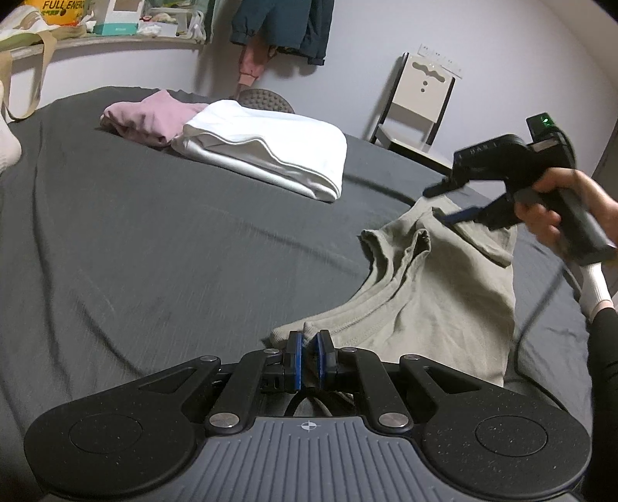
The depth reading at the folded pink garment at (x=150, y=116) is thirty centimetres.
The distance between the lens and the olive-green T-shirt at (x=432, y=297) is twenty-five centimetres.
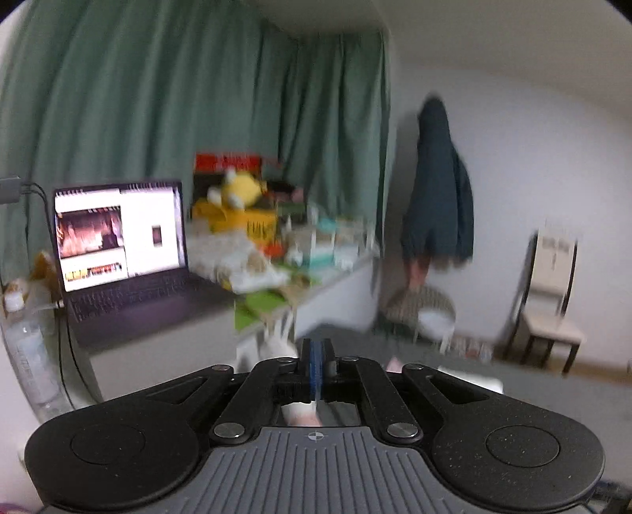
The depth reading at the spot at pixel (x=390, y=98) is one hundred thirty-four centimetres.
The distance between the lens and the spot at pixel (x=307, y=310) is one hundred centimetres.
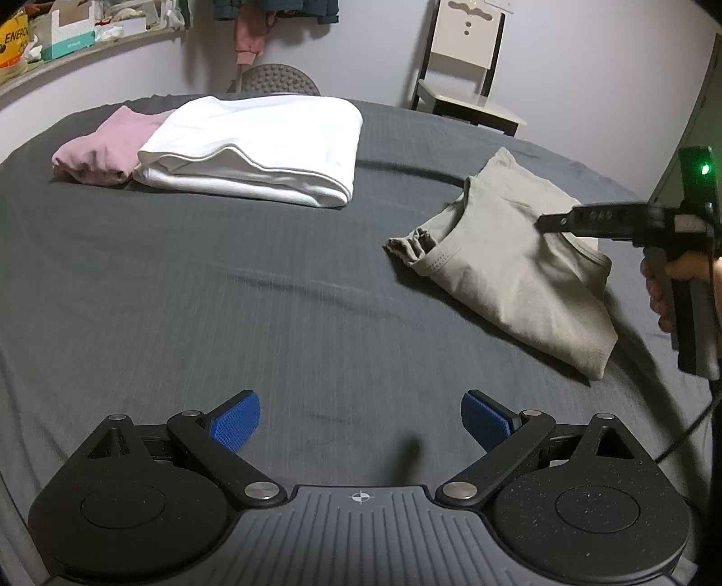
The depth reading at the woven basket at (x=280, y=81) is one hundred thirty centimetres.
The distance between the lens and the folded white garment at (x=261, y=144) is twenty-eight centimetres.
